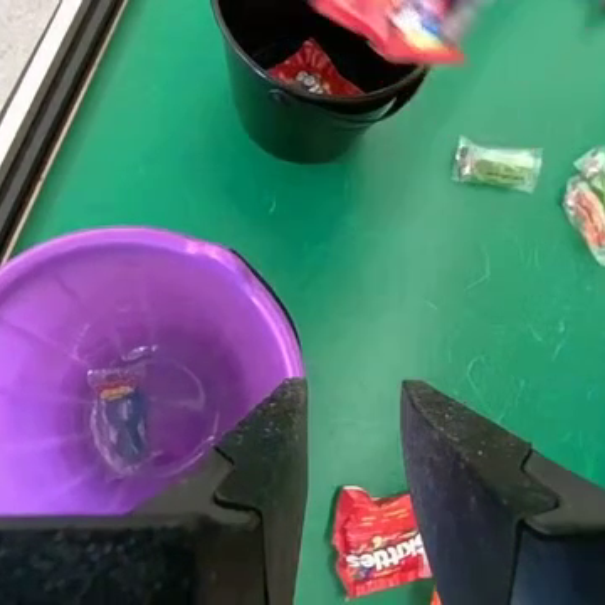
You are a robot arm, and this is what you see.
**how far in front of the tool tip is the purple cup seen at (113,293), along the approach**
18.9 cm.

**how far in front of the tool tip is the red candy packet seen at (382,562), along the approach**
18.6 cm.

**Side of the purple cup seen at (113,293) with respect to the end effector: left or right?**
Left.

**Left/right offset of the red candy packet seen at (382,562) with respect to the end effector?**
Right 3.9 cm.

**To center the gripper's aim on the red candy packet seen at (382,562), which vertical direction in the camera picture?**
Down.

